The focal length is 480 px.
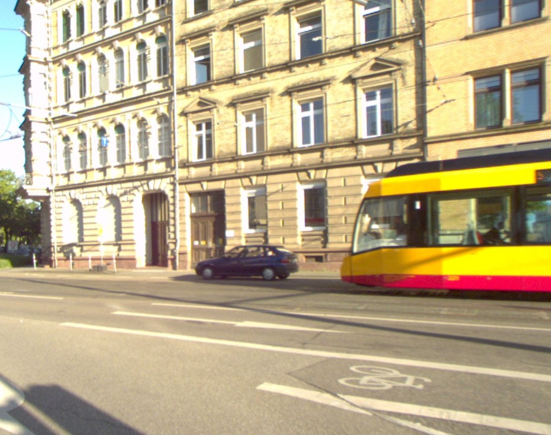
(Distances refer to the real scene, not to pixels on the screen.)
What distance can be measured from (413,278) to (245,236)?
36.7 ft

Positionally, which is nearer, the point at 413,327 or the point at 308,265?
the point at 413,327

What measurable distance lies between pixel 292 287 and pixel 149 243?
12.2m

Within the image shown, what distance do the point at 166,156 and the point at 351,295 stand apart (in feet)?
47.3

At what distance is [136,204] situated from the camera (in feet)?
82.6

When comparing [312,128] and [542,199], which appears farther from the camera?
[312,128]

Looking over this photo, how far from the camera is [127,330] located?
28.0 ft

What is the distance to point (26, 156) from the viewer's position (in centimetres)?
2843

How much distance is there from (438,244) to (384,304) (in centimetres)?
186

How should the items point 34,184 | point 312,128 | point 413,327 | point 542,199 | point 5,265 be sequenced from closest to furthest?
point 413,327
point 542,199
point 312,128
point 34,184
point 5,265

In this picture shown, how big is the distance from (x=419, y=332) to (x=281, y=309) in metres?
3.39

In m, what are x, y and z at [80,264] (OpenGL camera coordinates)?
(-11.49, -2.68, -26.37)

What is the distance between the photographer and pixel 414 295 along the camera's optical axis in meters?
14.5

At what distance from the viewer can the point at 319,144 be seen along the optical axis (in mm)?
22722

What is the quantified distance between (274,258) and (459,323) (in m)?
9.60

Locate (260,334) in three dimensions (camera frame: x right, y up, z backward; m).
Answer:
(-0.32, -1.97, -8.23)

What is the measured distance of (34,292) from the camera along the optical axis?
14685 mm

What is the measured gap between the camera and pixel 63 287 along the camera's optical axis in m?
16.3

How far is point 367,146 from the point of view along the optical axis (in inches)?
838

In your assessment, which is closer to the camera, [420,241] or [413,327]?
[413,327]

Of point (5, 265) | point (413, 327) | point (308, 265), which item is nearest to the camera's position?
point (413, 327)

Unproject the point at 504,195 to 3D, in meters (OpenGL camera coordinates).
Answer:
(5.37, 0.48, -14.29)

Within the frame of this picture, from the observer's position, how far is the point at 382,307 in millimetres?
13357
